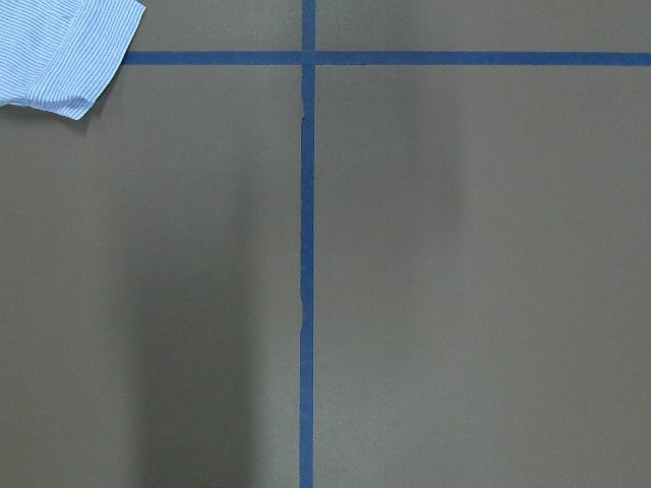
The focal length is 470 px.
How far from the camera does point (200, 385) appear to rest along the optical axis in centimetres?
34.9

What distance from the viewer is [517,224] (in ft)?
1.150

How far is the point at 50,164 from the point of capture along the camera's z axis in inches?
13.86

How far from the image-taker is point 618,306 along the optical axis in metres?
0.350

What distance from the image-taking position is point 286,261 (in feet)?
1.149

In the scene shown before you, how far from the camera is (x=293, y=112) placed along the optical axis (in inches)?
13.85

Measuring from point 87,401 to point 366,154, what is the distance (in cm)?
27.7

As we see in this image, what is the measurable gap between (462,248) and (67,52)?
32.8 centimetres

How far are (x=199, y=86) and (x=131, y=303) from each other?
0.170m

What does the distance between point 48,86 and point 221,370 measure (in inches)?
9.53

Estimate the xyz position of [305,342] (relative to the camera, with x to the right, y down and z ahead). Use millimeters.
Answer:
(-16, 74, 349)

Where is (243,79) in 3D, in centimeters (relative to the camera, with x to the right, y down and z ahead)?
(-6.2, -12.2, 35.2)

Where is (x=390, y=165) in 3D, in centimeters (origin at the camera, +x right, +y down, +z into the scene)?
(4.7, -5.8, 35.1)

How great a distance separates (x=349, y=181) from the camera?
351 millimetres

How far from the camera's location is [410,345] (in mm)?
350

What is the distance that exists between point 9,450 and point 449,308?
344 millimetres

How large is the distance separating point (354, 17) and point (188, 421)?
0.326m

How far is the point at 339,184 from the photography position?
0.351 meters
